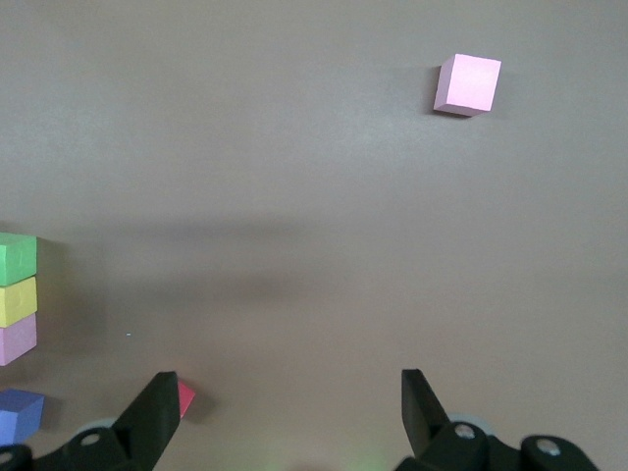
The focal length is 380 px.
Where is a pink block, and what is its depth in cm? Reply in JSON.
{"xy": [467, 80], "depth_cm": 48.0}
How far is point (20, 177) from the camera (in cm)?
57.0
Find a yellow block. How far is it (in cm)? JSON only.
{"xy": [18, 298], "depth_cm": 56.4}
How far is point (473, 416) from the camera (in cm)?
62.8
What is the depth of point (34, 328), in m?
0.610
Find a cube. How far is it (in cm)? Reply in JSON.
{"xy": [186, 394], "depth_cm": 61.0}
